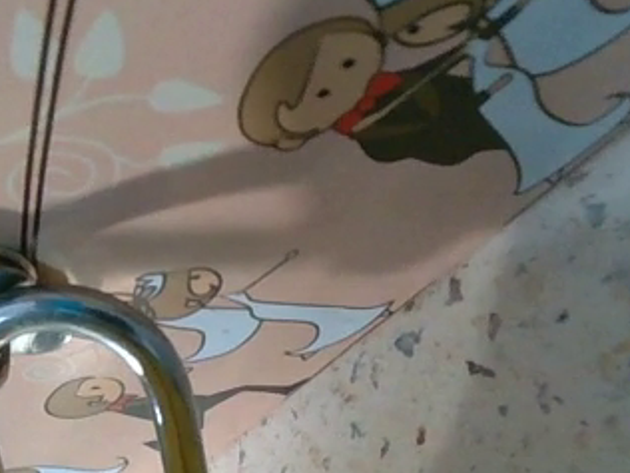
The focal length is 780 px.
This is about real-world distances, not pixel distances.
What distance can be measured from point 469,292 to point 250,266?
0.088 ft

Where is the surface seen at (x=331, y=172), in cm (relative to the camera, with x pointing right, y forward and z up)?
(0.1, 7.8, 0.6)

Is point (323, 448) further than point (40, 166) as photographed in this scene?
Yes

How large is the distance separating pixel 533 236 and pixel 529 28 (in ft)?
0.093

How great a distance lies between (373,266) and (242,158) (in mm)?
28

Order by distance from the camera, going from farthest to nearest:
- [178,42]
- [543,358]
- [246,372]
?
[246,372]
[543,358]
[178,42]

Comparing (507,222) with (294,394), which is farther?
(294,394)

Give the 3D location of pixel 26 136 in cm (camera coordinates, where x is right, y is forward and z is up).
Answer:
(-2.4, 6.4, 0.8)

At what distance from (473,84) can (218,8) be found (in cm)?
2.5

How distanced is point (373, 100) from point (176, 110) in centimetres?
1.8

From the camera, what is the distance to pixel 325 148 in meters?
0.075

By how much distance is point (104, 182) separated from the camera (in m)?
0.070

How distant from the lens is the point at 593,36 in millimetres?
71

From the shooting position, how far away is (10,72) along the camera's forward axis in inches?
2.28

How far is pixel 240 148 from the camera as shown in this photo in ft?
0.235

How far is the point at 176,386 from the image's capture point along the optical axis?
0.073 m

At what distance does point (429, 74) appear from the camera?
0.070 metres

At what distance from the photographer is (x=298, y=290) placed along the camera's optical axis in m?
0.094

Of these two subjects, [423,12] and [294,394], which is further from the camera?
[294,394]

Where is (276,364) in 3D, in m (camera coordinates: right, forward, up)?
(-0.006, 0.110, -0.018)

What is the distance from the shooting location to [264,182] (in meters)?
0.076

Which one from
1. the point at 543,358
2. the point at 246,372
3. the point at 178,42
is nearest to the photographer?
the point at 178,42

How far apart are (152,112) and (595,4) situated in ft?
0.123
